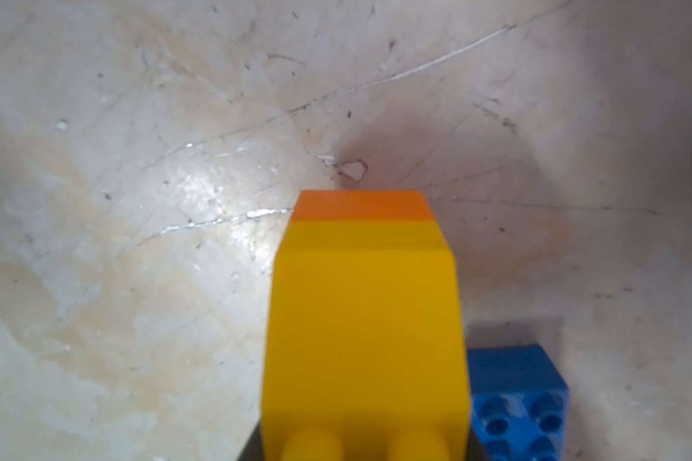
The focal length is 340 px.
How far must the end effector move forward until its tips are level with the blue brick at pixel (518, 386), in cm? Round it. 1 centimeter or so.
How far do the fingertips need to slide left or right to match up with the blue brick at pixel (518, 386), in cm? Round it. Maybe 5 centimeters right.
